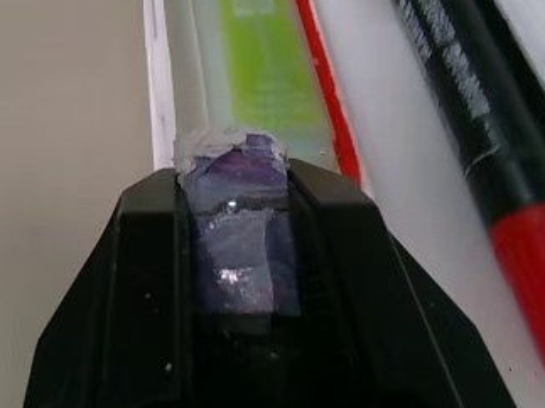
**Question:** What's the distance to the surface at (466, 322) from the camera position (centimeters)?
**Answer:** 6.9 centimeters

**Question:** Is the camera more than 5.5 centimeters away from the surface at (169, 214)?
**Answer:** yes

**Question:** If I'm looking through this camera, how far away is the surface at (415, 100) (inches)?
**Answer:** 6.7 inches

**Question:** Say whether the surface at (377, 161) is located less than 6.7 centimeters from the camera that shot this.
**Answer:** no

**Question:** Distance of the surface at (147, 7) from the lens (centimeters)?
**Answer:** 17.6 centimeters

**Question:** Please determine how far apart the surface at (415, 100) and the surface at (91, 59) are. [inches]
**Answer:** 3.3 inches

